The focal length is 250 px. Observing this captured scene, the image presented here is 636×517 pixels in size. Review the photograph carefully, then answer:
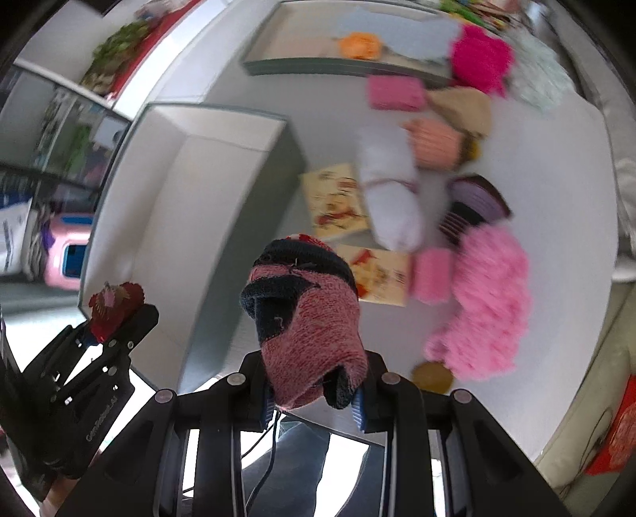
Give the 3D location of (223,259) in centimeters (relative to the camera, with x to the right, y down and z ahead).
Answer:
(-6.6, -1.0, 17.6)

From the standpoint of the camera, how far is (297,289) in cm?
8.9

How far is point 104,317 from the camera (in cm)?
12.3

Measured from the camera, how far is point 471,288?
16.3 centimetres

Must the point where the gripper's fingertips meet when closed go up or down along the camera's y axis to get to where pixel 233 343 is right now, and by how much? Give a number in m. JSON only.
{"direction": "down", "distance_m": 0.047}

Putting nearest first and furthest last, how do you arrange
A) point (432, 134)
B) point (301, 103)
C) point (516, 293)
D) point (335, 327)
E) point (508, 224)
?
point (335, 327)
point (516, 293)
point (432, 134)
point (508, 224)
point (301, 103)

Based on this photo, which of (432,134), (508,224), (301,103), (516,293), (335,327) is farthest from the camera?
(301,103)

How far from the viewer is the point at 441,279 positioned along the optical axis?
165 millimetres

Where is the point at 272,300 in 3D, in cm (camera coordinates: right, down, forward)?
(-1.5, 1.1, 9.4)

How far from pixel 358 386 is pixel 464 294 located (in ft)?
0.469

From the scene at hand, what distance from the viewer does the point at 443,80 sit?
19.1cm

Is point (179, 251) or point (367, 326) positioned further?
point (179, 251)

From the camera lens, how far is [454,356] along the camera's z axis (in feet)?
0.623

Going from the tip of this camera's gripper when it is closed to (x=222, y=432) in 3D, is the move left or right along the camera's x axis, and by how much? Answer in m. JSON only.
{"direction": "left", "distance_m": 0.026}

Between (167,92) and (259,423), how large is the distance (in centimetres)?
161.1

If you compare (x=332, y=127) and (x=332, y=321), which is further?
(x=332, y=127)

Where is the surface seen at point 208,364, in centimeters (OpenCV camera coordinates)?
(-10.6, 9.4, 22.4)

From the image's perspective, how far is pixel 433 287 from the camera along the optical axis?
6.57 inches

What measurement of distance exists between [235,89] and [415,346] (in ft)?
1.325

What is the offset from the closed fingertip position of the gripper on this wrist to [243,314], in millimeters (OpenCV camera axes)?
(-77, 11, 134)

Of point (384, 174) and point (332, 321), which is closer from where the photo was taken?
point (332, 321)

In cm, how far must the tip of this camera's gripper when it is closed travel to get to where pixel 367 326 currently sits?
12.4

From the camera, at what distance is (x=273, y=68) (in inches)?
9.59

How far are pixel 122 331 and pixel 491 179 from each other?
1.232 feet

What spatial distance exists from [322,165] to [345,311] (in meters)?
0.203

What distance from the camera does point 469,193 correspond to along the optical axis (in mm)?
183

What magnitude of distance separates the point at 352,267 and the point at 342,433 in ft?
0.643
